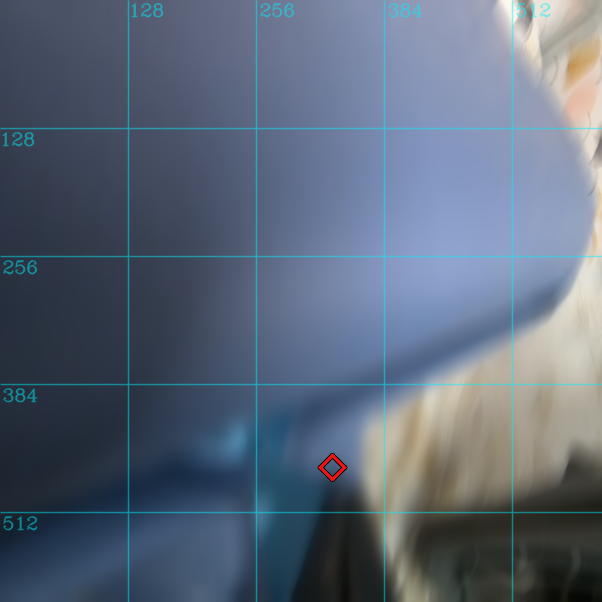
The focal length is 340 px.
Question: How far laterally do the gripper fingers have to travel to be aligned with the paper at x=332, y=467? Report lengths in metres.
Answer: 0.004 m to the left to line up with the paper at x=332, y=467.

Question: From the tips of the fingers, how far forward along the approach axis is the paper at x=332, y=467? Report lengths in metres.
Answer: Estimated 0.011 m.

